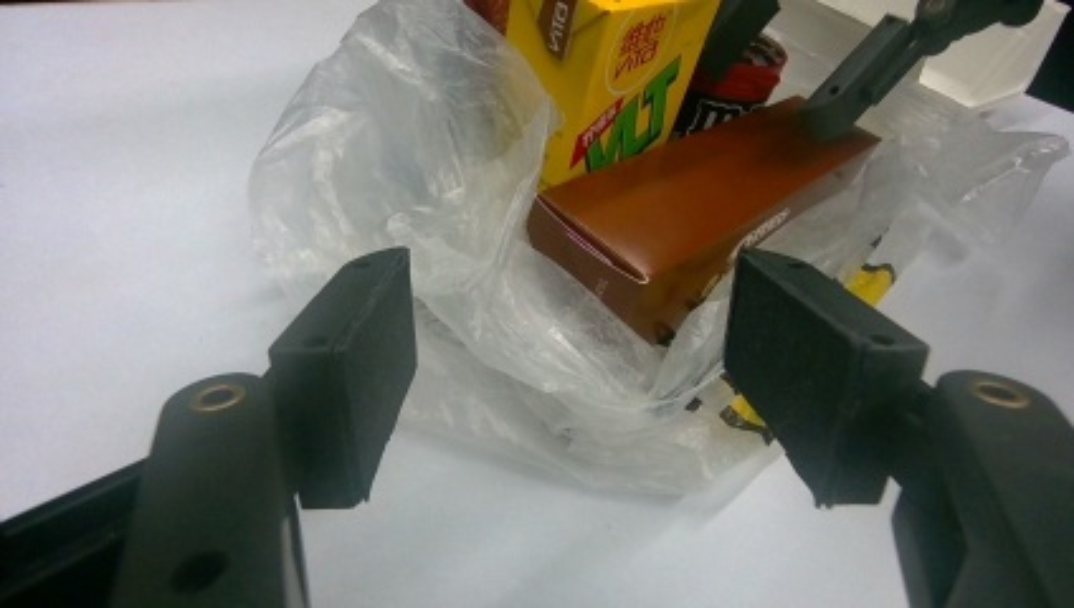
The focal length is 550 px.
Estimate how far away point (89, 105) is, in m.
0.26
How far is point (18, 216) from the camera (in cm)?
20.6
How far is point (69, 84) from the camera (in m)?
0.27
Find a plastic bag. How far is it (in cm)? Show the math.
Location: (396, 163)
Opposite edges: (309, 74), (694, 487)
Apparent size = √((694 − 309)² + (487 − 74)²) = 565 px
Actual size ≈ 19.4 cm
Depth = focal length × actual size ÷ apparent size = 550 × 19.4 ÷ 565 = 18.9 cm
